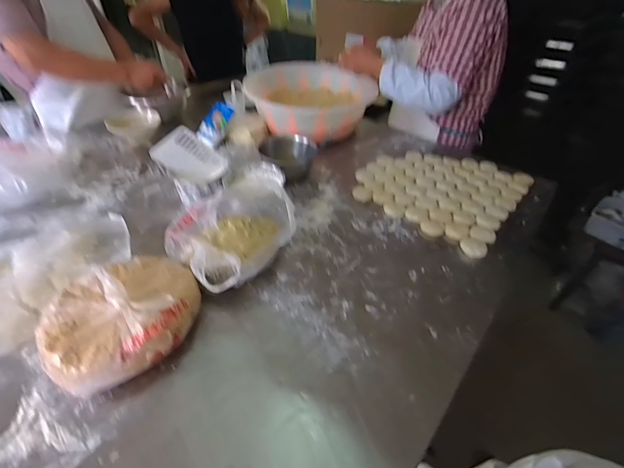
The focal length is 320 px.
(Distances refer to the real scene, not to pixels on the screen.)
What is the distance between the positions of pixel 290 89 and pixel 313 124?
349 millimetres

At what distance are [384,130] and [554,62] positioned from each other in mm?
1014

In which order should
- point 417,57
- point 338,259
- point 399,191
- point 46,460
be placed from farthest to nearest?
point 417,57, point 399,191, point 338,259, point 46,460

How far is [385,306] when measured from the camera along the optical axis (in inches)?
25.32

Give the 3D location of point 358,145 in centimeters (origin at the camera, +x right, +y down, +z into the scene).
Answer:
(16.5, -31.1, 112.9)

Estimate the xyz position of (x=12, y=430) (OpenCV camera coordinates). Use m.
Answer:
(-0.439, 0.288, 0.469)

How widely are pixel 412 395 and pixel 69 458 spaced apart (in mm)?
510

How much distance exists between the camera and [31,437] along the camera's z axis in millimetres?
463

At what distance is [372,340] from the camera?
58.8cm

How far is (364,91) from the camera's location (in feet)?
3.897

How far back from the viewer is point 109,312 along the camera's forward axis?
1.653 feet

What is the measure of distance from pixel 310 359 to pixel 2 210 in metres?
0.876

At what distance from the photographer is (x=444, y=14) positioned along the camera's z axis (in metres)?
0.987

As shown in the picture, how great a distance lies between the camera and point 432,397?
1.722 feet

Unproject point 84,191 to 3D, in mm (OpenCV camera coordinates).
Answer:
(-628, -117, 886)

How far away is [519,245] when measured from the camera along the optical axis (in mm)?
871

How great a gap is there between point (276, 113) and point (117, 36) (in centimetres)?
78.4

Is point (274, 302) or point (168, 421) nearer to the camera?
point (168, 421)

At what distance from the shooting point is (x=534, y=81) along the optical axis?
1.693 meters

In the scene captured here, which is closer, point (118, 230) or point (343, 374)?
point (343, 374)

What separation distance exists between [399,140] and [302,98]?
443mm

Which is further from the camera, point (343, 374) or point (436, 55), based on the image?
point (436, 55)

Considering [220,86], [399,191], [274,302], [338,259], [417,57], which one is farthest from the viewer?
[220,86]
